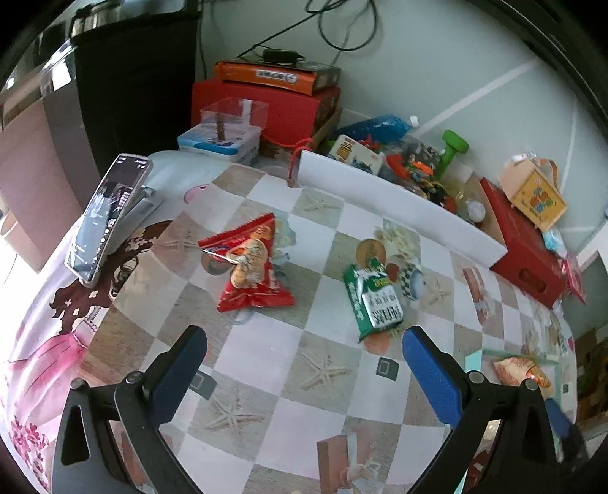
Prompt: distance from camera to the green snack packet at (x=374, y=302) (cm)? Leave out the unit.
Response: 21.6

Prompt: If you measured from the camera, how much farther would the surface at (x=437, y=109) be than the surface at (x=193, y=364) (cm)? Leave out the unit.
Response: 33.7

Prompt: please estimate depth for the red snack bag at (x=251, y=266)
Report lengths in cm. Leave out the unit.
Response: 18.2

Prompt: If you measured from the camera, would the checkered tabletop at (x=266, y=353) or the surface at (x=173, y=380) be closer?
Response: surface at (x=173, y=380)

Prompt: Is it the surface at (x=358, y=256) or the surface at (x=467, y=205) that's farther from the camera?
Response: surface at (x=467, y=205)

